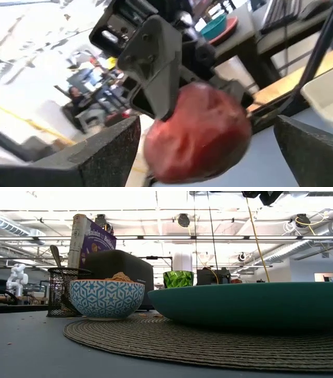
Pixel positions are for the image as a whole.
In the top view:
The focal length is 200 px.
the fruit seen at [198, 131] z-depth: 11.2 centimeters
the fruit seen at [198, 131] long side: 7.3 centimeters
the fruit seen at [198, 131] - width: 4.9 centimeters
